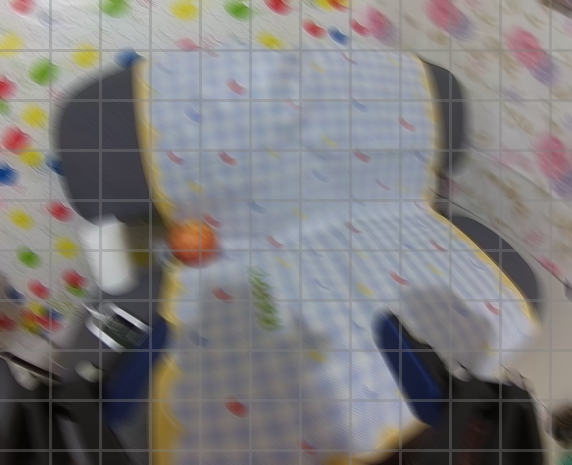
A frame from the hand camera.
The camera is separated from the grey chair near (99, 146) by 31.7 cm.
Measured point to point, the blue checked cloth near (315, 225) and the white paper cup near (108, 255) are 38.1 cm apart.
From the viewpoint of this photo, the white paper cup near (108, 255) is 33.3 cm away.
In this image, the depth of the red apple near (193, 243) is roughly 39.4 cm.
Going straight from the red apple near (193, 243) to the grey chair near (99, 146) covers 23.4 cm.
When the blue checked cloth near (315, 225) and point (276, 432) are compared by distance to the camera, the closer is point (276, 432).
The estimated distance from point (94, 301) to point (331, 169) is 48.3 cm.
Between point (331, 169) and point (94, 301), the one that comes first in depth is point (94, 301).
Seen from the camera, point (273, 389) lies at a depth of 23.4 cm.
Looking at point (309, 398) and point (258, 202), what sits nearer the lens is point (309, 398).
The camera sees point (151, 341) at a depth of 8.4 cm.
